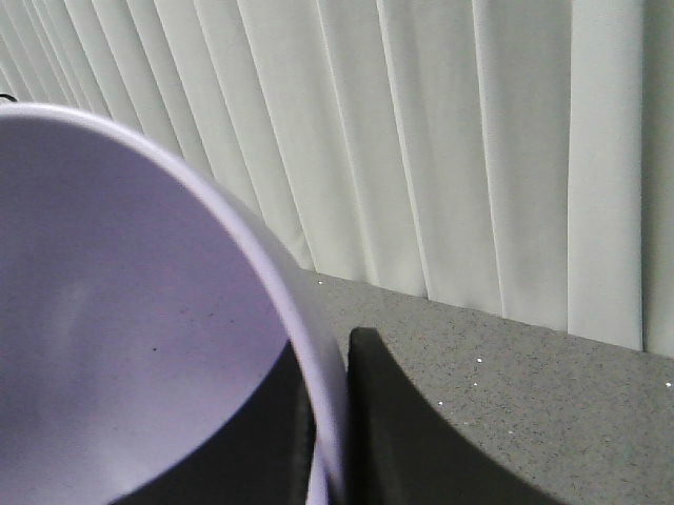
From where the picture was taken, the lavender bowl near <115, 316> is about 177 mm away.
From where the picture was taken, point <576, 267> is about 694 mm away.
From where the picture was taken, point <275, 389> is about 88 mm away.
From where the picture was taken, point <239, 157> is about 1058 mm away.
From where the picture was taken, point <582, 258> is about 681 mm away.
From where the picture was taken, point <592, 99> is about 580 mm away.
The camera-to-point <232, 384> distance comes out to 166 mm.
